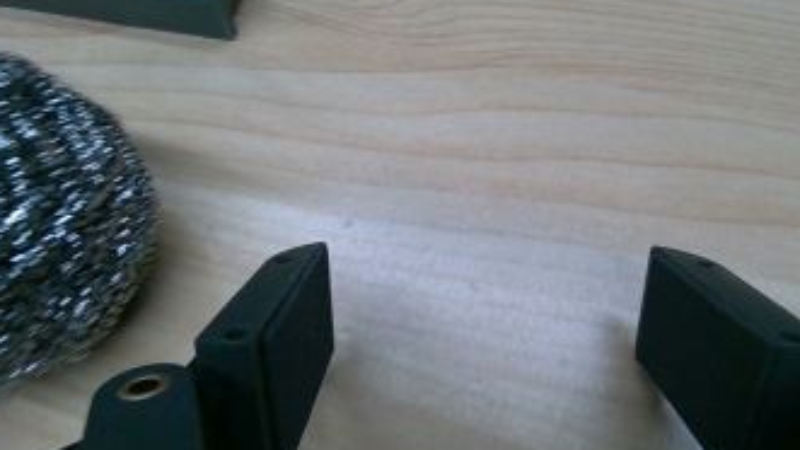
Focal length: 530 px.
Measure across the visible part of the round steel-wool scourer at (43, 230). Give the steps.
Real size ≈ 5.6 cm
Edges: (43, 73), (43, 371)
Apparent size = 371 − 73 = 298 px
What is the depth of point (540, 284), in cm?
11.9
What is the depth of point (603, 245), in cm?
12.3
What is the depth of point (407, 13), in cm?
15.9
